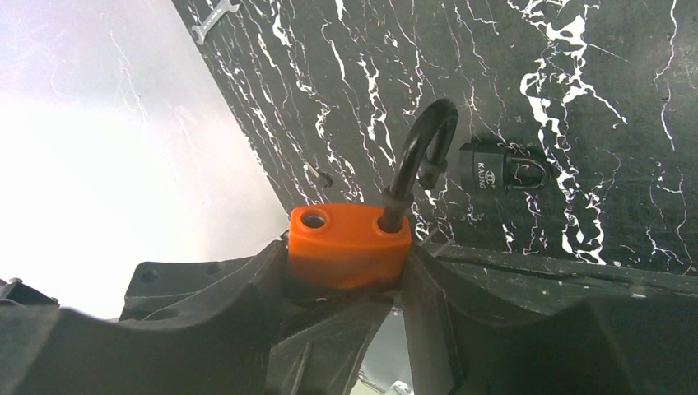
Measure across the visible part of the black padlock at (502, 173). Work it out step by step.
Real size: about 5.1 cm
Endpoints: (499, 196), (506, 149)
Apparent size = sqrt((506 - 499)^2 + (196 - 149)^2) = 48 px
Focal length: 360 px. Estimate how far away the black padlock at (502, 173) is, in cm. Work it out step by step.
Distance from the camera = focal length * real size / apparent size = 360 * 5.1 / 48 = 38.2 cm
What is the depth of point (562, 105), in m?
0.32
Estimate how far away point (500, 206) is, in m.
0.42
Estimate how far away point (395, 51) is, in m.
0.40
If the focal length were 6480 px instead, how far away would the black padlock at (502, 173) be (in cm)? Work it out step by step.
Distance from the camera = focal length * real size / apparent size = 6480 * 5.1 / 48 = 688.5 cm
